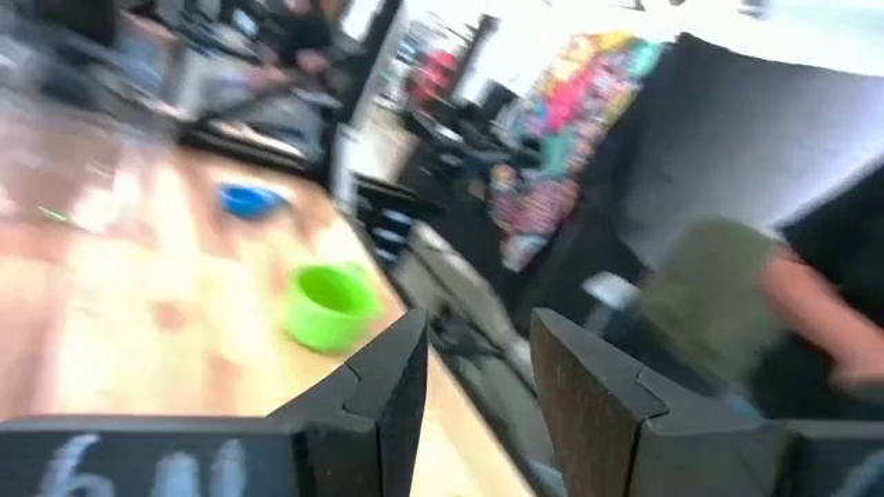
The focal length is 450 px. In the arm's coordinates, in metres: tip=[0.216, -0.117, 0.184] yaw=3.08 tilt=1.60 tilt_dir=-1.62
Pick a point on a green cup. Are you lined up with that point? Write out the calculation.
Green cup: pixel (323, 322)
Spot straight below the gripper: below the picture
Error right in the picture: about -0.052 m
Error up in the picture: about 0.239 m
Picture right, in the arm's axes = (cos(yaw), sin(yaw)) = (cos(3.08), sin(3.08)) = (-0.998, 0.062)
Picture up, in the arm's axes = (-sin(yaw), cos(yaw)) = (-0.062, -0.998)
Move = error right * picture right + error up * picture up = -0.052 * (-0.998, 0.062) + 0.239 * (-0.062, -0.998) = (0.037, -0.242) m
New position = tip + move = (0.216, -0.117) + (0.037, -0.242) = (0.253, -0.359) m
Length of the move = sqrt(0.037^2 + (-0.242)^2) = 0.245 m
Lined up (within 0.02 m)? 0.245 >= 0.02, so no
